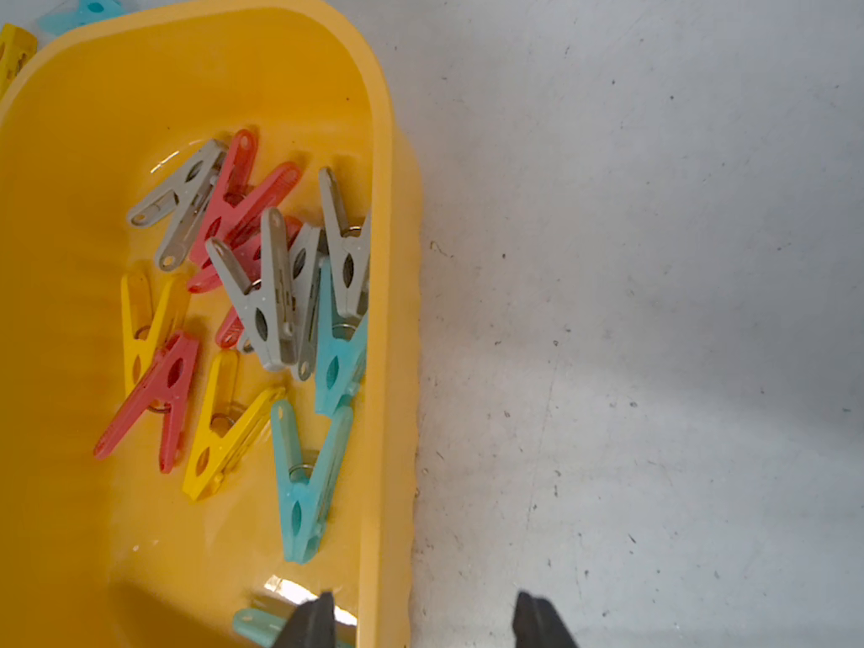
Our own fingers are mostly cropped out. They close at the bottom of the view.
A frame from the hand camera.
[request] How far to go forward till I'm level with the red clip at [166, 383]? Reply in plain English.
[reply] The axial distance from the jaws to the red clip at [166, 383] is 0.135 meters.
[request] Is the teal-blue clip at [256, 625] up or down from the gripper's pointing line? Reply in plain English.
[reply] For pointing at the teal-blue clip at [256, 625], the required vertical shift in the gripper's frame is down.
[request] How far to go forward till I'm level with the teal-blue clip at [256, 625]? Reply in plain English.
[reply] The axial distance from the jaws to the teal-blue clip at [256, 625] is 0.080 meters.
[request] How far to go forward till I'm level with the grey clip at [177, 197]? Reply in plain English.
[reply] The axial distance from the jaws to the grey clip at [177, 197] is 0.176 meters.
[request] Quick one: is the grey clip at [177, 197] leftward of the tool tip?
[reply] Yes.
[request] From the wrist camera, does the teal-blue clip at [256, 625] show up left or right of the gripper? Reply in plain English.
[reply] In the photo, the teal-blue clip at [256, 625] is found to the left of the gripper.
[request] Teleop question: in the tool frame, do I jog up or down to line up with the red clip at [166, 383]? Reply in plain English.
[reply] For pointing at the red clip at [166, 383], the required vertical shift in the gripper frame is down.
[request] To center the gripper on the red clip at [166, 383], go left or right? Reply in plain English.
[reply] Horizontally, the red clip at [166, 383] is offset from the gripper to the left.
